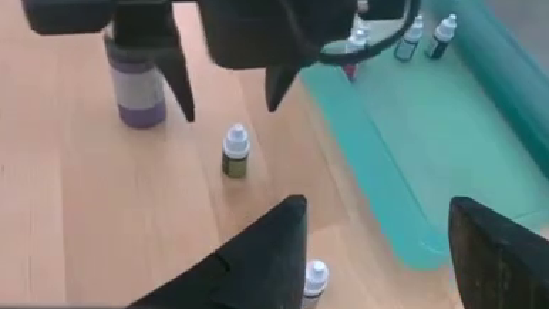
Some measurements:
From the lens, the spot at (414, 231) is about 29 centimetres away.
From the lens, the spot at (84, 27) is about 21 centimetres away.
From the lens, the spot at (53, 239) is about 31 centimetres away.
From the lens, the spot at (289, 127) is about 39 centimetres away.
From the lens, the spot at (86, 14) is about 20 centimetres away.
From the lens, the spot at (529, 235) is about 8 centimetres away.
